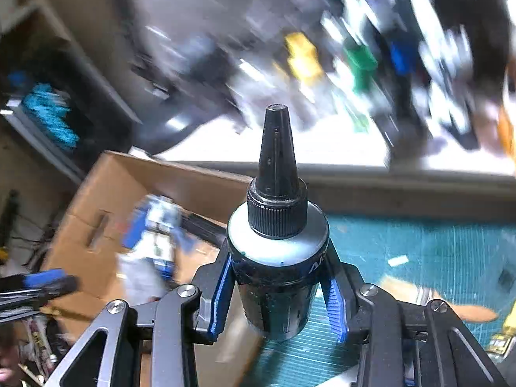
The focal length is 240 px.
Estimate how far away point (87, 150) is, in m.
0.356
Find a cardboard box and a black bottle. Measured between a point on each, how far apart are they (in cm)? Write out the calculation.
Cardboard box: pixel (87, 242), depth: about 35.8 cm
Black bottle: pixel (278, 233), depth: about 8.5 cm
Offset in the image plane: about 38.2 cm
Depth offset = 35.8 - 8.5 = 27.3 cm
Distance = sqrt(offset in the image plane^2 + depth offset^2) = sqrt(38.2^2 + 27.3^2) = 47.0 cm
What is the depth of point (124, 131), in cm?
42.2
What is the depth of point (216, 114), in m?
0.319
